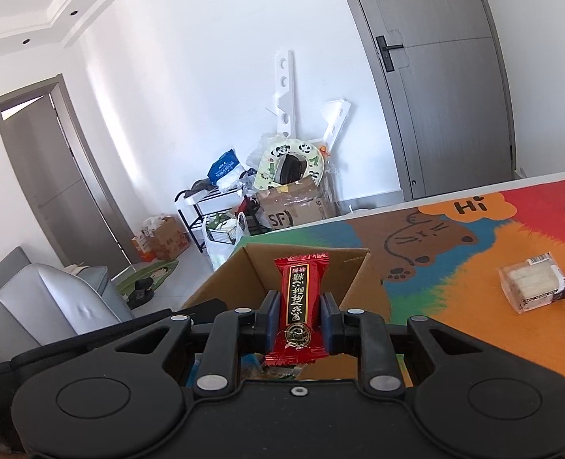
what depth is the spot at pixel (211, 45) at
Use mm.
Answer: approximately 1683 mm
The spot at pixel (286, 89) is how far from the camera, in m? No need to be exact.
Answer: approximately 1.67 m
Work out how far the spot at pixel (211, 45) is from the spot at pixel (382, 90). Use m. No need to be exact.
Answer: approximately 1.17 m
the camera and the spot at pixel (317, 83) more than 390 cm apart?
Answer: no
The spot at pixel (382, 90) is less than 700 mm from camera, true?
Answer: no
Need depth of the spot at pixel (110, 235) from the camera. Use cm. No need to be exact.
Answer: approximately 252 cm
